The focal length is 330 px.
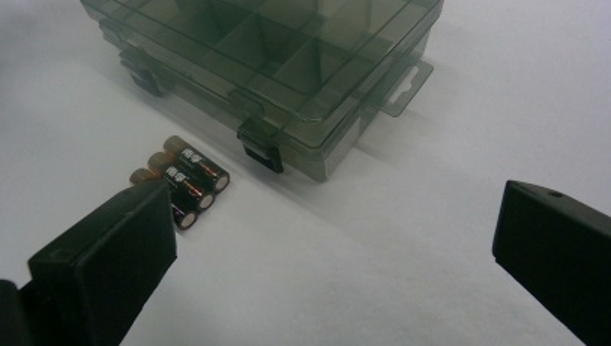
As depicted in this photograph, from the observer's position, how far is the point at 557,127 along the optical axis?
0.642 ft

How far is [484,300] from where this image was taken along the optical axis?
0.515 feet

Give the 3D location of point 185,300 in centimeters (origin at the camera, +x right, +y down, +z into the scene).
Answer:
(-6.5, 6.8, 17.3)

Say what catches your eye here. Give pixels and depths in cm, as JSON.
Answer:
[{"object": "batteries", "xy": [186, 182], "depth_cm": 19.1}]

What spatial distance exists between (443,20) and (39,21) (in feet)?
1.228

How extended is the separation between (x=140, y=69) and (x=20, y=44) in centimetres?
17.9

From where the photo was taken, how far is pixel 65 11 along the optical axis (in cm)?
32.0

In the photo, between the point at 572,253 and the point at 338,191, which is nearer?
the point at 572,253

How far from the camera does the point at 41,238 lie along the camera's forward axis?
0.201m

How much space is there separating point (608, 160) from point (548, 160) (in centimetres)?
3.0

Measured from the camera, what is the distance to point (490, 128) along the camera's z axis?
0.658 ft

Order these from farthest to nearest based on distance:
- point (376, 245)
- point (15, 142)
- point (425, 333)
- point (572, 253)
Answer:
point (15, 142), point (376, 245), point (425, 333), point (572, 253)

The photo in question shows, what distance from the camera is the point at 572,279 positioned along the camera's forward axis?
0.072 meters

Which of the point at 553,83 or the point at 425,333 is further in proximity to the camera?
the point at 553,83

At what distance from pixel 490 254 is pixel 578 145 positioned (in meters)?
0.089

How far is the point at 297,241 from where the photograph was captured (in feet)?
0.595

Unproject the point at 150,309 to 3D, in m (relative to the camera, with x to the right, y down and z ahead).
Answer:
(-0.083, 0.073, 0.173)

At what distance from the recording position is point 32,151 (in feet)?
0.777
